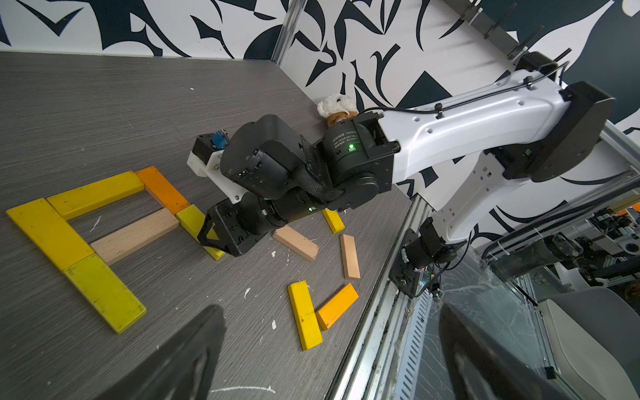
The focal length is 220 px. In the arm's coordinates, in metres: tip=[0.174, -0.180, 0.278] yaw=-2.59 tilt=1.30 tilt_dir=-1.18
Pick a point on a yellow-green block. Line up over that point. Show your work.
Yellow-green block: at (190, 218)
Where the gripper would land: (216, 390)
Gap right in the picture ~ -0.101 m
Gap up in the picture ~ 0.184 m
Picture right, in the arm's axes = (cos(yaw), sin(yaw)) = (cos(-2.59), sin(-2.59)) = (-0.852, -0.524)
Picture up, in the arm's axes = (-sin(yaw), cos(yaw)) = (0.524, -0.852)
Move = gap right * picture right + gap up * picture up = -0.101 * (-0.852, -0.524) + 0.184 * (0.524, -0.852) = (0.182, -0.104) m
New position = tip + move = (0.174, -0.180) + (0.182, -0.104) = (0.356, -0.284) m
Distance to move = sqrt(0.182**2 + (-0.104)**2) = 0.210 m
Lined up before moving (within 0.02 m)? 0.210 >= 0.02, so no
